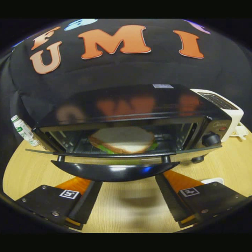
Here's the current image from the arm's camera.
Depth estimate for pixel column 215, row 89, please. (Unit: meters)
0.576 m.
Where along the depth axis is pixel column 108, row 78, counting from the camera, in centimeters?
63.3 cm.
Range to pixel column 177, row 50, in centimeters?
47.0 cm.
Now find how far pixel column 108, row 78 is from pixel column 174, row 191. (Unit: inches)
27.5 in.
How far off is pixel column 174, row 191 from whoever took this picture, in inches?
3.1 in.
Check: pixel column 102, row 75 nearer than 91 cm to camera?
Yes.
